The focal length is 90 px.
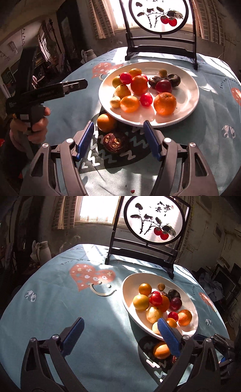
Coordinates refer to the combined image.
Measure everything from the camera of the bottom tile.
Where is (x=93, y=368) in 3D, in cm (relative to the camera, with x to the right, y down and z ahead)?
(-4.6, 12.7, 10.8)

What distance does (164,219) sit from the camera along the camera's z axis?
0.982 ft

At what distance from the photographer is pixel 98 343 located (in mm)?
147

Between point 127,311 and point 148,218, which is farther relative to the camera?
point 148,218

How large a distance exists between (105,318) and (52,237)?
129.3 cm

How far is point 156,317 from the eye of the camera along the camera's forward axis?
178mm

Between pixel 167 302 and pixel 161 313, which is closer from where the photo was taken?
pixel 161 313

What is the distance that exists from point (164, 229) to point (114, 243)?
0.697 metres

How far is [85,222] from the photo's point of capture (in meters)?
0.754

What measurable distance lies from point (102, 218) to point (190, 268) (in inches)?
52.65

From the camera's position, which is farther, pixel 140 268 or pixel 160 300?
pixel 140 268

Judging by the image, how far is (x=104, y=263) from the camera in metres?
0.388

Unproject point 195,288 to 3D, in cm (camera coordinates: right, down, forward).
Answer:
(43.1, -1.6, 39.7)

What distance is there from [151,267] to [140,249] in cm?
60.9

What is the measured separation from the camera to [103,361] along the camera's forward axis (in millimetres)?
123

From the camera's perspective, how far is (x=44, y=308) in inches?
6.19

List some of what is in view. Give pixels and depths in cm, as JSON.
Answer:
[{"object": "pale blue tablecloth", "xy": [60, 310], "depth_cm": 16.9}]

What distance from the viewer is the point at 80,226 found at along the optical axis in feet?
2.581
